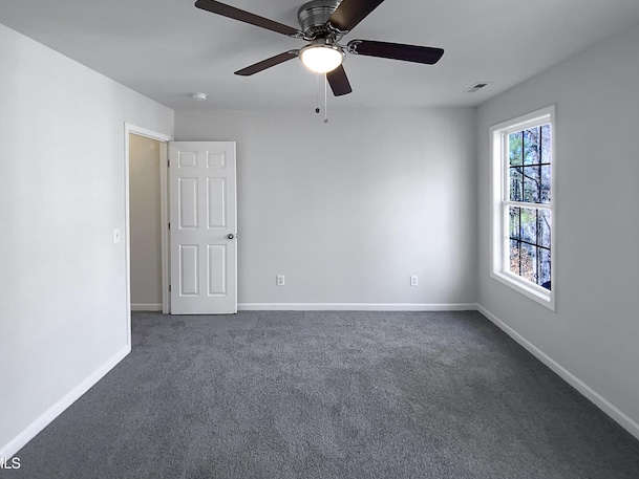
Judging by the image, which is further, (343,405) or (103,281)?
(103,281)

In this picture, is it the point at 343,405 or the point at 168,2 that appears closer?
the point at 168,2

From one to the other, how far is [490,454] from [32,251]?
288 centimetres

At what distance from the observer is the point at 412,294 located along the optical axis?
15.4ft

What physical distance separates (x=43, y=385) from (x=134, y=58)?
225 centimetres

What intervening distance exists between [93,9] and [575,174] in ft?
10.5

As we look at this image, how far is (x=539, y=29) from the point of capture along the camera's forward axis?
2.29 metres

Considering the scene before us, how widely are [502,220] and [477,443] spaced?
2.57 metres

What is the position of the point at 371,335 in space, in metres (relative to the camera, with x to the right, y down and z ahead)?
(0.52, 0.96, 3.89)

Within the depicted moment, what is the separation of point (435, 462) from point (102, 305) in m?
2.66

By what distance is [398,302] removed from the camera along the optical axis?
15.4 feet

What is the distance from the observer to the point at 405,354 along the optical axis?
11.3 ft

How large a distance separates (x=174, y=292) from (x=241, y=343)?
4.31 ft

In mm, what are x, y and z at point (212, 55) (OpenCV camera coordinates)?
(-741, -1278, 2691)

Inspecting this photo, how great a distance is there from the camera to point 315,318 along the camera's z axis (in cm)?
442

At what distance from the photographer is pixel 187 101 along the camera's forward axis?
4.07 meters

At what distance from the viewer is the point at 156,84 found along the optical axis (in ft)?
11.1

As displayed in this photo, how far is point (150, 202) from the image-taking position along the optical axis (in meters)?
4.62

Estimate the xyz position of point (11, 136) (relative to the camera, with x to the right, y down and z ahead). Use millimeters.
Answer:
(-1736, -579, 2189)

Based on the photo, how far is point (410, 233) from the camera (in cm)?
462

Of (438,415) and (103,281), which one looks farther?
(103,281)

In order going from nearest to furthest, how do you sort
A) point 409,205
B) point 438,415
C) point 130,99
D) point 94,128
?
point 438,415
point 94,128
point 130,99
point 409,205

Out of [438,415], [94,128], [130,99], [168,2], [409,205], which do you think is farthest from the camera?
[409,205]
